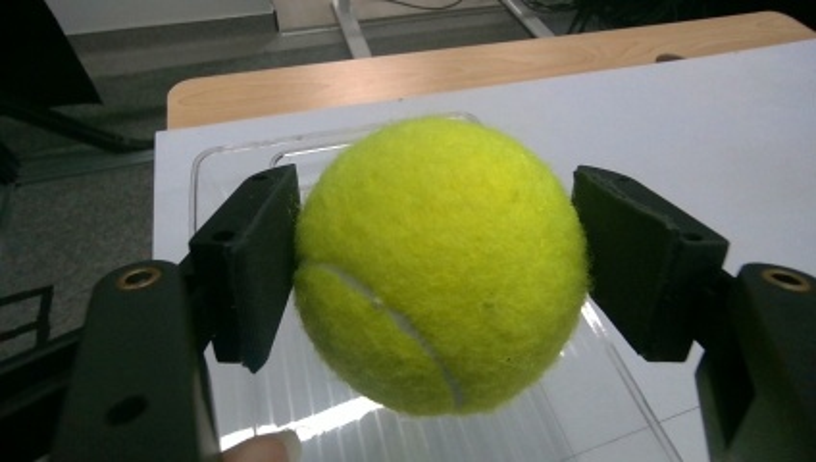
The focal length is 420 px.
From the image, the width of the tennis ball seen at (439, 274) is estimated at 6.6 cm.
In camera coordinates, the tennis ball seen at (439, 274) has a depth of 8.1 cm.
